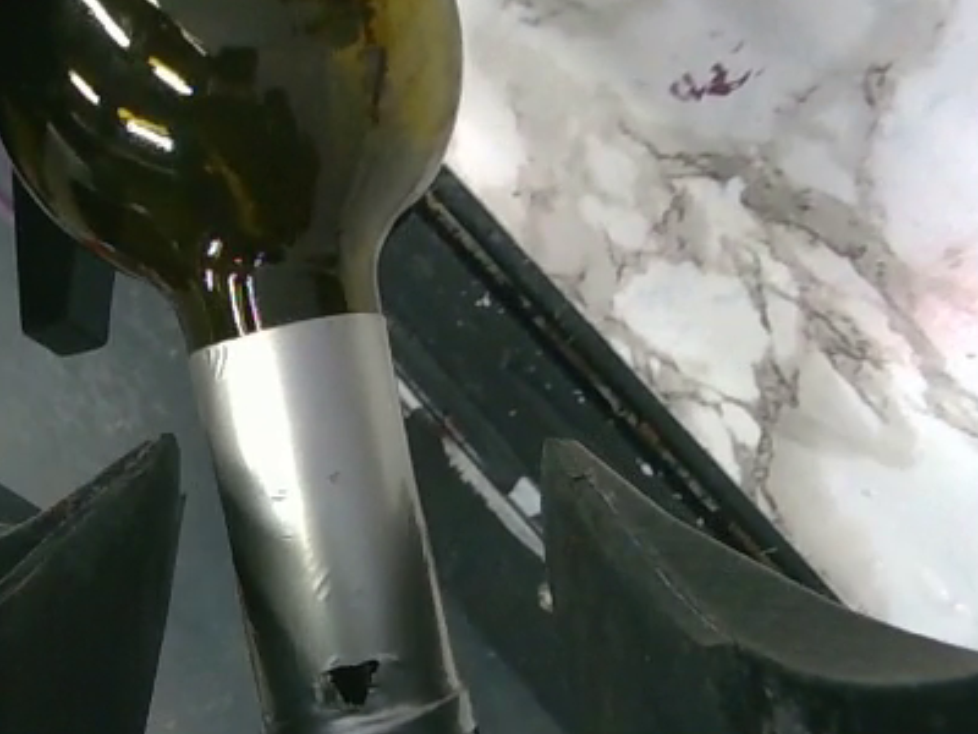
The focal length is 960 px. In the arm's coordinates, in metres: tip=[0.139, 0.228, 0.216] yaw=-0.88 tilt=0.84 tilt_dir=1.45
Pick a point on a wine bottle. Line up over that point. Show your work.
Wine bottle: pixel (221, 28)
Spot straight below the gripper: (358, 453)
Gap right in the image ≈ -0.007 m
Gap up in the image ≈ 0.063 m
Image right, in the arm's axes = (cos(yaw), sin(yaw)) = (cos(-0.88), sin(-0.88)) = (0.637, -0.771)
Image up, in the arm's axes = (-sin(yaw), cos(yaw)) = (0.771, 0.637)
Move = gap right · image right + gap up · image up = -0.007 · (0.637, -0.771) + 0.063 · (0.771, 0.637) = (0.044, 0.046) m
New position = tip + move = (0.139, 0.228) + (0.044, 0.046) = (0.183, 0.274) m
Distance to move = √(0.044² + 0.046²) = 0.064 m
Lined up to begin with (within 0.02 m)? 0.064 ≥ 0.02, so no
